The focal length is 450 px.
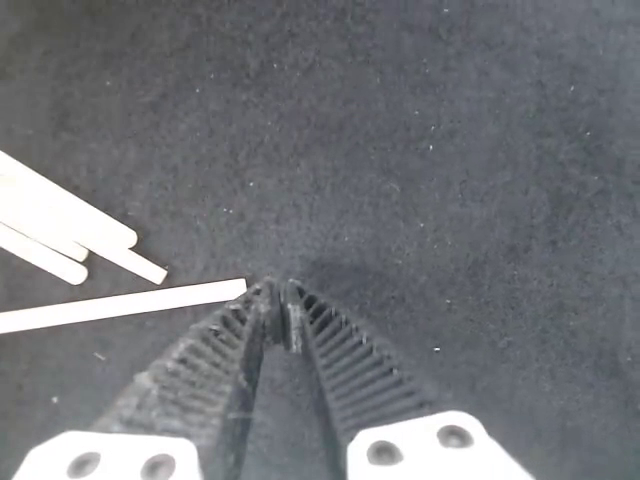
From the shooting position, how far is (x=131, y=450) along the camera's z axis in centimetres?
7.4

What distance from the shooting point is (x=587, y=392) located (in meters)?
0.15

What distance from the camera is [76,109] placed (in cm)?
14.0

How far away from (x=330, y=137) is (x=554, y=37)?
0.264 feet

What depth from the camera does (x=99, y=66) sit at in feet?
0.46

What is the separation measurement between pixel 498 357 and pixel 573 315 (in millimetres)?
28

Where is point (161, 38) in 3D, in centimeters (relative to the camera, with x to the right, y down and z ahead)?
(-4.7, -6.1, 14.2)

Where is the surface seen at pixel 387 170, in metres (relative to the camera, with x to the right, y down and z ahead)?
(0.023, -0.020, 0.145)

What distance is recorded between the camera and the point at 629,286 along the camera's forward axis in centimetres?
14.8

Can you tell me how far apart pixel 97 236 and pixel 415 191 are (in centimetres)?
9.9

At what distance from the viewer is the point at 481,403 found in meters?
0.14

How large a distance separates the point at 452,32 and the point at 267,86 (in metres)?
0.06

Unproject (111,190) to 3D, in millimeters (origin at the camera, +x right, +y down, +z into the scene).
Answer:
(-62, -13, 140)

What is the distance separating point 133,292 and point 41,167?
0.155ft

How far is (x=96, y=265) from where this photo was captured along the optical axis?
13.9 cm

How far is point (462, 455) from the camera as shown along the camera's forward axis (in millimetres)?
74

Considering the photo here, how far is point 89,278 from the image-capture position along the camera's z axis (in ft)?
0.46

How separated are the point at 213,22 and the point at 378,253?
8.9cm
